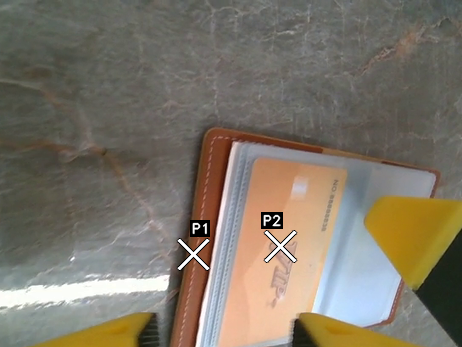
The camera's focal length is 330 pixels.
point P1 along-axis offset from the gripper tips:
4 cm
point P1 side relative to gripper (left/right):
left
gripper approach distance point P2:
6 cm
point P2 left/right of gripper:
right
